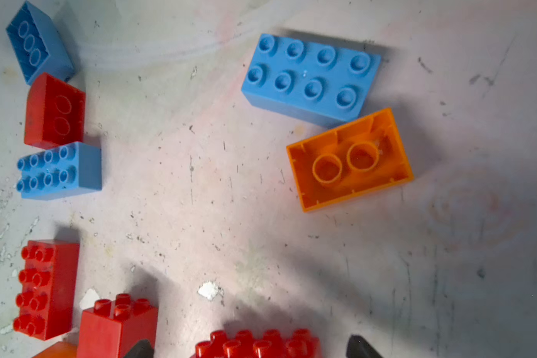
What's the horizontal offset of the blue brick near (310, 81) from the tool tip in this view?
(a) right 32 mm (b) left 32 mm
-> (a)
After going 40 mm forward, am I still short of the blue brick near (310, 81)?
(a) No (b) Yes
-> (b)
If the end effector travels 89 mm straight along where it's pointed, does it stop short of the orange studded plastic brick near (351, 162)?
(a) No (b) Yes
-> (a)
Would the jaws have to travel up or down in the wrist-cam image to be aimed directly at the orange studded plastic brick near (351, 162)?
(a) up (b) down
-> (a)
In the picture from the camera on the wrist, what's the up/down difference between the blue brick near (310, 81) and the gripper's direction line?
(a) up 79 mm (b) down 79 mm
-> (a)
